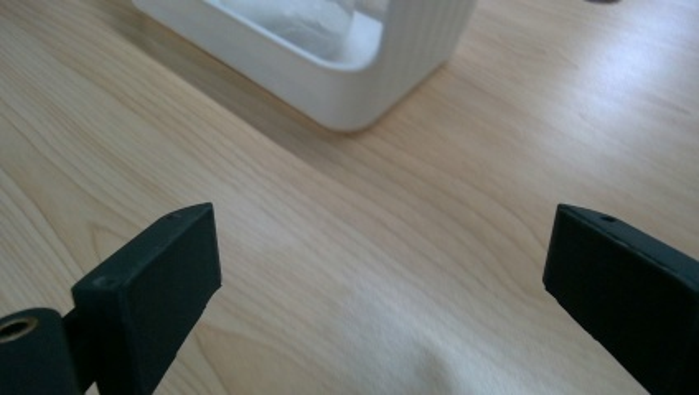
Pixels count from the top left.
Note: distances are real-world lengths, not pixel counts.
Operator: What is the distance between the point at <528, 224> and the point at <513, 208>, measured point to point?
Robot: Around 11 millimeters
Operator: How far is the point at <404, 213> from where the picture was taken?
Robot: Around 177 millimeters
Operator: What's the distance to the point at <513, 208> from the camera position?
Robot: Around 182 millimeters
